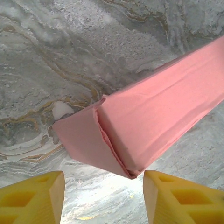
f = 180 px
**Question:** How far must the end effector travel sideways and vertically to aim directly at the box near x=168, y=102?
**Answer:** 3.9 cm right and 2.9 cm up in the gripper's own frame.

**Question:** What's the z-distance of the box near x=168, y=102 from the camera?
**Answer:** 11.1 cm from the camera.

